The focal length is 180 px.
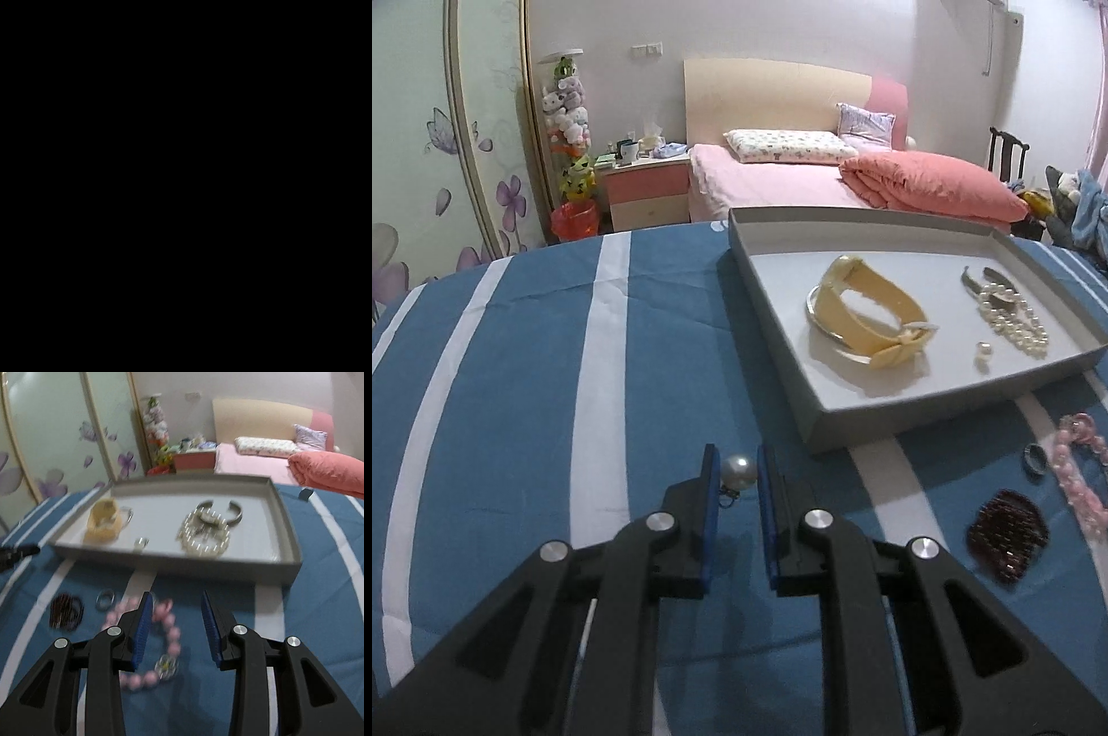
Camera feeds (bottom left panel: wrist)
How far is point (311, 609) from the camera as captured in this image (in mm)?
134

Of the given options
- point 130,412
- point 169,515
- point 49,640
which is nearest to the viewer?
point 49,640

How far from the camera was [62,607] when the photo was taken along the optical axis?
16.6 cm

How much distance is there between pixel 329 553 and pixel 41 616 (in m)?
0.370

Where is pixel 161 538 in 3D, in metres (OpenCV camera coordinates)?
(-0.026, -0.020, 0.236)

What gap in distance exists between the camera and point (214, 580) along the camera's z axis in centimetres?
17.4

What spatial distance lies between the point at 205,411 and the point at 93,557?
213.2 cm

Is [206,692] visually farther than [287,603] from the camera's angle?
No

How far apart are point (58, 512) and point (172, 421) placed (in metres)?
1.977

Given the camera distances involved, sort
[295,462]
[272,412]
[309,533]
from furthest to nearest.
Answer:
[272,412] → [295,462] → [309,533]

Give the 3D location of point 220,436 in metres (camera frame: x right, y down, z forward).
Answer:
(0.436, -1.312, 1.682)

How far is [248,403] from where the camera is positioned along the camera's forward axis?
4.391 feet

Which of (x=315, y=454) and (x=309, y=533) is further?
(x=315, y=454)

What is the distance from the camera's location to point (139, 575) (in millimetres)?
194

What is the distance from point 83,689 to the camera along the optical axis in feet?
0.348

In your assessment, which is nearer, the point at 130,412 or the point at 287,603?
the point at 287,603

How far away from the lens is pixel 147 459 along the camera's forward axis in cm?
206.8

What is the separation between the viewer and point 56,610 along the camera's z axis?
0.539ft

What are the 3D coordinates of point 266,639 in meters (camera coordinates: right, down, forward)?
(0.041, 0.041, 0.073)

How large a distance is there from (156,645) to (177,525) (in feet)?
0.540

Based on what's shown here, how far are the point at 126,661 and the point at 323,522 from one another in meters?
0.303

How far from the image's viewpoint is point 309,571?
0.164 meters

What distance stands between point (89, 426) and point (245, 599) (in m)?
1.620
